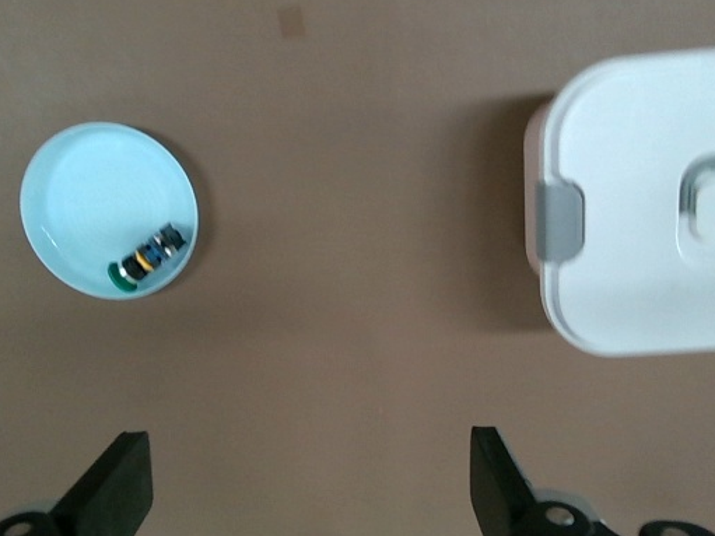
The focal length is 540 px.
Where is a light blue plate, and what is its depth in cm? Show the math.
Location: (102, 186)
Edge pixels: (21, 211), (197, 211)
Size in the image = 197 - 21 = 176 px
True size ≈ 18.6 cm
Depth = focal length · true size / size in the image = 540 · 18.6 / 176 = 57.1 cm
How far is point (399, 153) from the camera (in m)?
0.565
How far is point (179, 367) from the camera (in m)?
0.618
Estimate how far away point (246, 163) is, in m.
0.568
